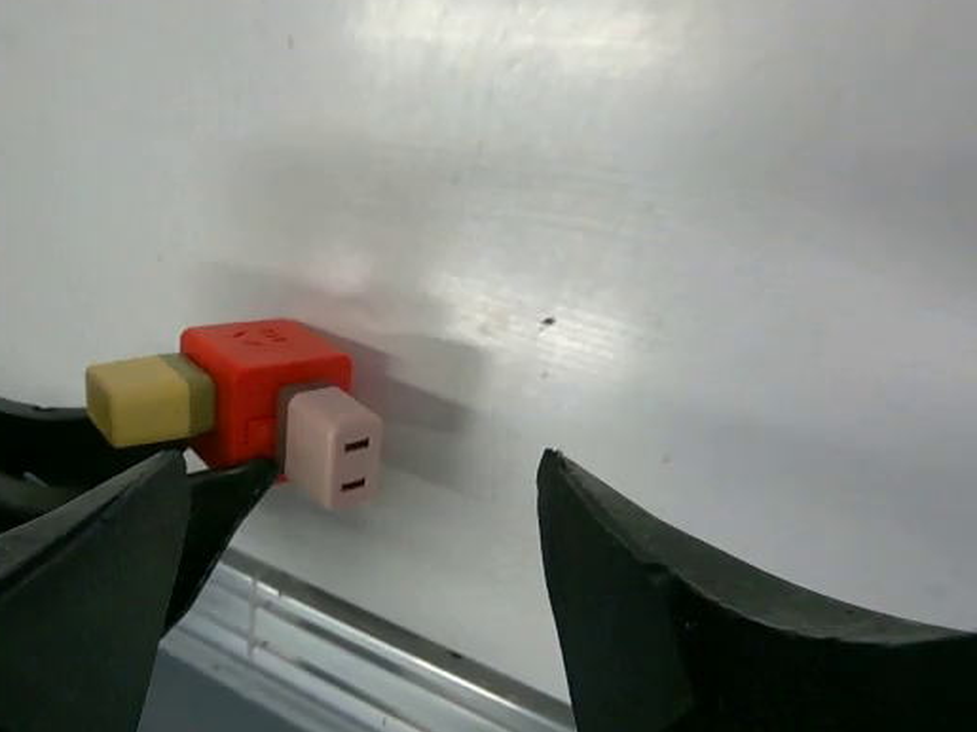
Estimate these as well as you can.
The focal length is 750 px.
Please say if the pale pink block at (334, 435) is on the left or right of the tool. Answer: left
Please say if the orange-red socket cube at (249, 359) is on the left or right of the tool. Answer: left
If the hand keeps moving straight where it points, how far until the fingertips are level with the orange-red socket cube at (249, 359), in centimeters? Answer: 12.7cm
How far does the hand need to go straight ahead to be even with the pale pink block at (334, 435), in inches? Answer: 3.5in
